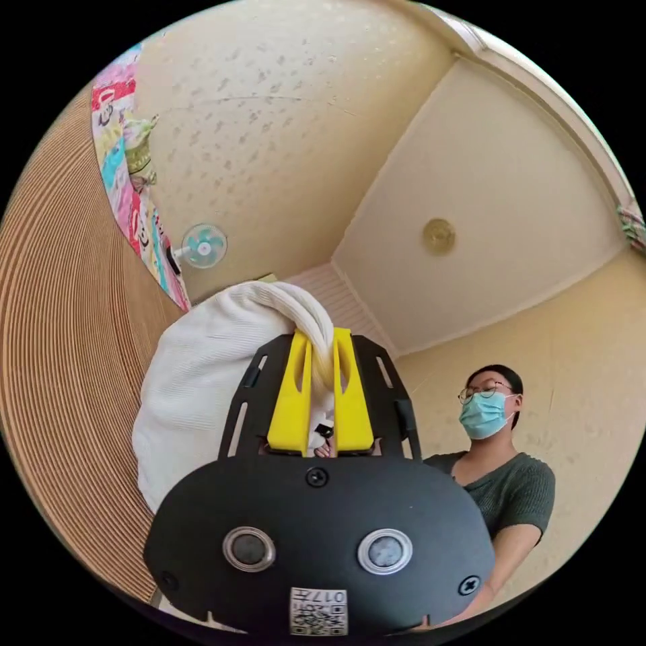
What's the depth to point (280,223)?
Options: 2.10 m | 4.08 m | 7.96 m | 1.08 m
2.10 m
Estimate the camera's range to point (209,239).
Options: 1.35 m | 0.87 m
1.35 m
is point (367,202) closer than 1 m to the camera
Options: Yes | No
No
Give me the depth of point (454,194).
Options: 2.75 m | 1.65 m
1.65 m
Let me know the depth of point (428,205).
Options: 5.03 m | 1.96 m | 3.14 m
1.96 m
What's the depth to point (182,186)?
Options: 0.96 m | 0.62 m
0.96 m
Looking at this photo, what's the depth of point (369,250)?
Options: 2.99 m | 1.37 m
2.99 m
